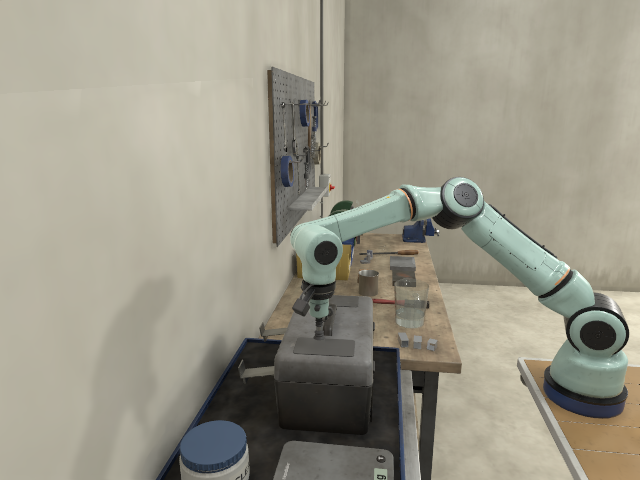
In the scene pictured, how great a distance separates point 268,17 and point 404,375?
1.213 m

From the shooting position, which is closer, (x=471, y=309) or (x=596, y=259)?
(x=471, y=309)

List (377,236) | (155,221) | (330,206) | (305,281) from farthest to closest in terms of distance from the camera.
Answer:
1. (330,206)
2. (377,236)
3. (305,281)
4. (155,221)

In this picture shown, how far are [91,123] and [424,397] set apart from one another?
1.261 metres

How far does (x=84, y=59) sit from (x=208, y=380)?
0.765 m

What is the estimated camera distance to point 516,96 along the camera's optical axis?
13.127ft

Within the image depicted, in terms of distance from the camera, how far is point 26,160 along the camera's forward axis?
52.8 centimetres

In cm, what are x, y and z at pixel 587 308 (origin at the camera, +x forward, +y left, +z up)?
(101.1, -58.4, -15.0)

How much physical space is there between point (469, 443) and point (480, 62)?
3086 mm

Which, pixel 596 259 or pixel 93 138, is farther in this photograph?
pixel 596 259

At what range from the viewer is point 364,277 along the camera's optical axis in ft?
6.134

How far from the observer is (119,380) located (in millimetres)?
733

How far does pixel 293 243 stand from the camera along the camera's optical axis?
38.22 inches

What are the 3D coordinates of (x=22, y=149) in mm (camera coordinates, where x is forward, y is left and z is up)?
(521, 335, 102)

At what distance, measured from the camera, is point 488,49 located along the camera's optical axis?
3935mm

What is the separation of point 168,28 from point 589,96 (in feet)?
13.389

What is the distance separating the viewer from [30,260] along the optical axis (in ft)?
1.769

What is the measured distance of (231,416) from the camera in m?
1.053

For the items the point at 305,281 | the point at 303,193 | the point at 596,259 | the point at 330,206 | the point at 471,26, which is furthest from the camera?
the point at 596,259

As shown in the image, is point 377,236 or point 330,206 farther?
point 330,206

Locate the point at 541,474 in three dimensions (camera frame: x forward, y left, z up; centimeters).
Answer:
(215.1, -102.8, -108.9)

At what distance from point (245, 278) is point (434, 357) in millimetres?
625

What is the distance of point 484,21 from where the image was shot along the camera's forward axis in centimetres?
388.3
